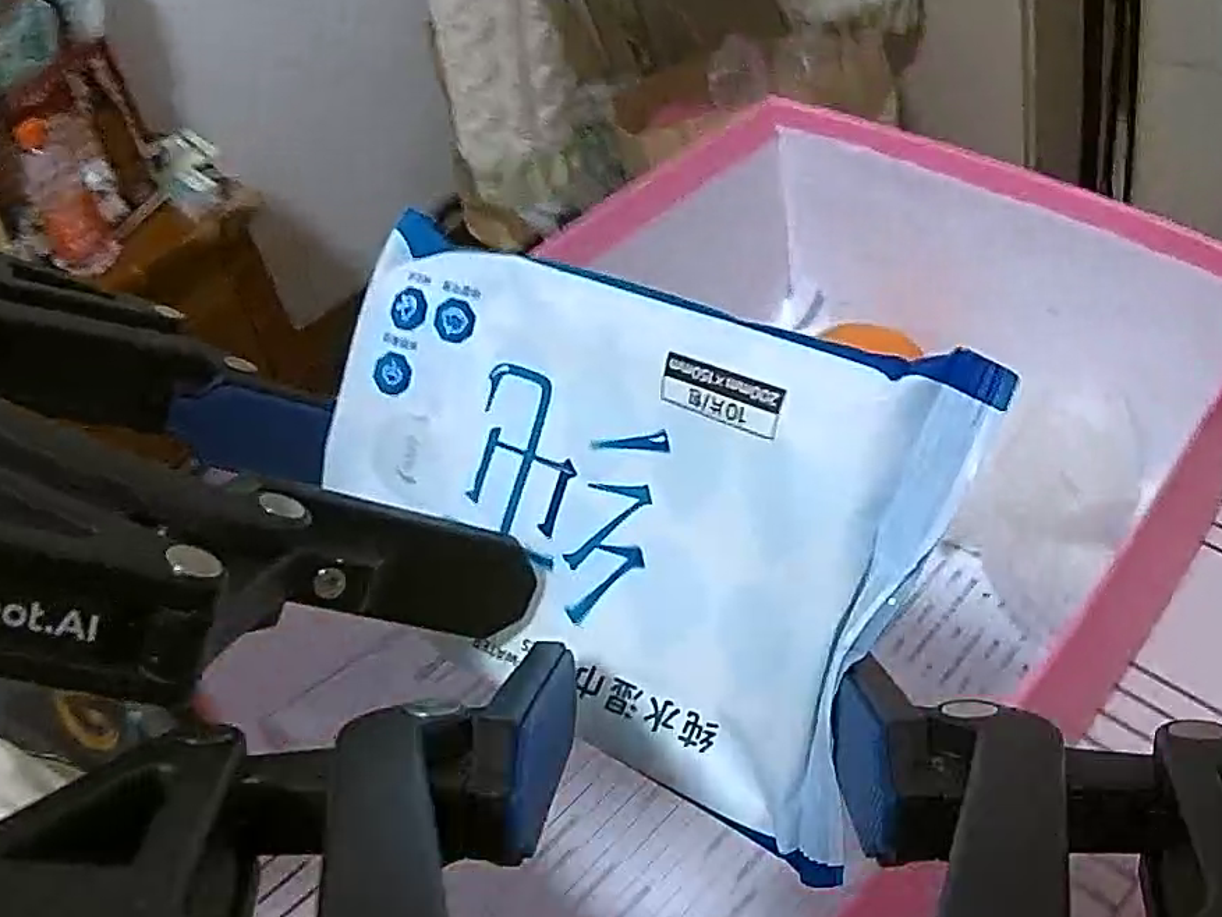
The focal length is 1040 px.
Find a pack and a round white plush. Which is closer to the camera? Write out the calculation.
Pack: at (722, 496), depth ≈ 15.4 cm
Round white plush: at (1055, 496), depth ≈ 29.5 cm
Depths: 15.4 < 29.5
Closer: pack
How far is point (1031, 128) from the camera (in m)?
1.15
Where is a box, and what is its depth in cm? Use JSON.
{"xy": [948, 244], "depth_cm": 35.0}
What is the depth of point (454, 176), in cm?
154.3
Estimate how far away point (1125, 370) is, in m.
0.32
